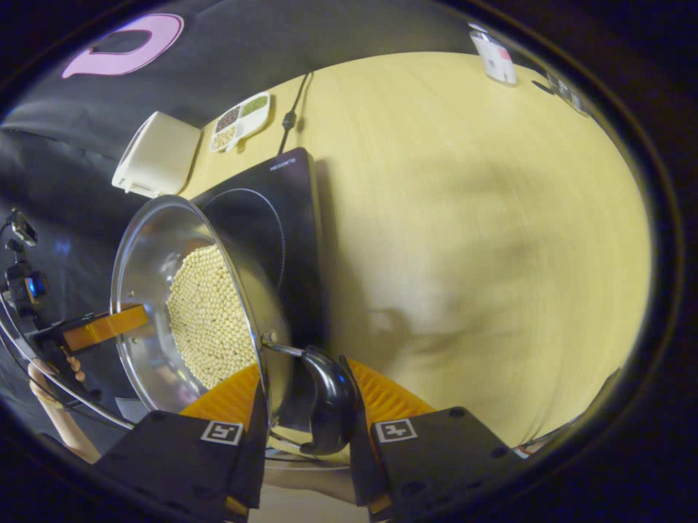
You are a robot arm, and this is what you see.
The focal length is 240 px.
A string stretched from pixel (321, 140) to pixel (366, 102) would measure 0.11 m.
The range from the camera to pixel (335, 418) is 0.09 m.
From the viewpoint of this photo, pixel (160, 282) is 0.22 m away.
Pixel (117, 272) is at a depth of 0.18 m.
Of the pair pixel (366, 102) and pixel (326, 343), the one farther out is pixel (366, 102).
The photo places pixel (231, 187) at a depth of 0.27 m.
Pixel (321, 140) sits 0.30 m from the camera.
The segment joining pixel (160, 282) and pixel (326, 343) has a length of 0.22 m.
